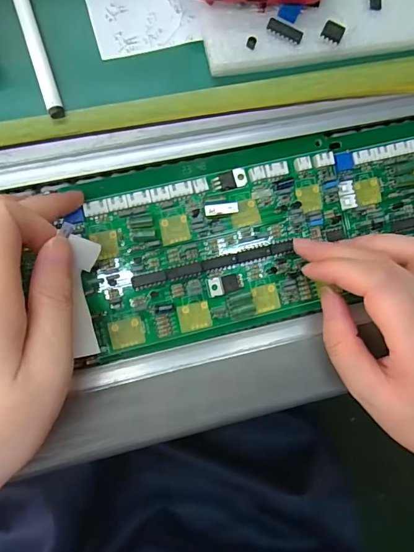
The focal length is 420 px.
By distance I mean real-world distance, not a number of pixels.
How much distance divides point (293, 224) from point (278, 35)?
10.0 centimetres

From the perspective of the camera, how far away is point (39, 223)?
0.576 feet

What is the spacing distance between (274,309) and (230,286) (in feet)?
0.099

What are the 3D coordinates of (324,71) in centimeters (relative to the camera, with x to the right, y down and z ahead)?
(6.5, -11.3, 23.1)

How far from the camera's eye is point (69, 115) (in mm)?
214

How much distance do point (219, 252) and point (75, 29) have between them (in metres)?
0.139

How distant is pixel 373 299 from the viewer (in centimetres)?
18.3

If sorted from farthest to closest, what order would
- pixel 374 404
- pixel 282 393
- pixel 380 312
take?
pixel 282 393
pixel 374 404
pixel 380 312

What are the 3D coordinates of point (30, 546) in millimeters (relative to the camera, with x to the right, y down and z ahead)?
(-140, 214, 332)

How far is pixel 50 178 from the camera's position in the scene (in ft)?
0.735

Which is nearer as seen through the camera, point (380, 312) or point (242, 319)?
point (380, 312)

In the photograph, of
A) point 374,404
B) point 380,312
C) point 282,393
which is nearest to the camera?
point 380,312

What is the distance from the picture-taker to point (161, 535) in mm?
368

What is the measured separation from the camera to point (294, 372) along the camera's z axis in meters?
0.231

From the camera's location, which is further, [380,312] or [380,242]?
[380,242]

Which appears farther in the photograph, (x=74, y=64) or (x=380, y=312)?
(x=74, y=64)

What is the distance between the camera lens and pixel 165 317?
0.234 metres

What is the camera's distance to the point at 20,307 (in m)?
0.160

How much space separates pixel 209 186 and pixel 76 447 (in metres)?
0.155

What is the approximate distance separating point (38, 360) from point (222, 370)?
0.102 metres

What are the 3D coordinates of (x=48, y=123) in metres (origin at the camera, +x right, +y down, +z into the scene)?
(-0.080, -0.077, 0.212)

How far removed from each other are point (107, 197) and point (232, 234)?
7.1cm

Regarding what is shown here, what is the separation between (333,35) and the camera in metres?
0.223
